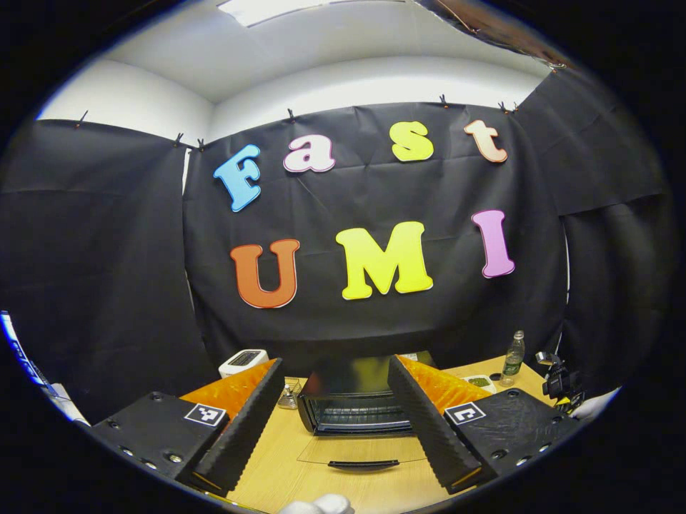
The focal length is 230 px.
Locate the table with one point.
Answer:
(277, 464)

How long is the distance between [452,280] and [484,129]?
30.88 inches

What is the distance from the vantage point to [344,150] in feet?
2.782

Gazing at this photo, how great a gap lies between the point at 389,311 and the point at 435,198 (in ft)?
1.670

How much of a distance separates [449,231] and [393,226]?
0.214m

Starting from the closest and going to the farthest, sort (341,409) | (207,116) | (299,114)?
(341,409)
(299,114)
(207,116)

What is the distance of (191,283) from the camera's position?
33.54 inches

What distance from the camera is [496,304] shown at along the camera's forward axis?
0.706m

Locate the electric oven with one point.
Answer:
(359, 403)

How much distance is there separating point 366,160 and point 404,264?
48.8 centimetres

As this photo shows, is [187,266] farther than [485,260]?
Yes

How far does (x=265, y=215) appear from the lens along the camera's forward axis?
872mm

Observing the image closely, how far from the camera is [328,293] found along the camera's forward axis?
0.793 metres

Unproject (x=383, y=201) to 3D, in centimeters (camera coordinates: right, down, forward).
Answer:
(15.1, -23.5, 81.9)

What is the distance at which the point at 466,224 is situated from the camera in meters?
0.757

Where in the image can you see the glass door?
[366, 450]

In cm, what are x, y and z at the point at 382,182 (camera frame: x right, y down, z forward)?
(15.3, -32.6, 82.4)

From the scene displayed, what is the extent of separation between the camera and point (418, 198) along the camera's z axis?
80.2 centimetres

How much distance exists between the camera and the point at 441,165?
79.1 cm

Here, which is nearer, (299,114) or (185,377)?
(185,377)
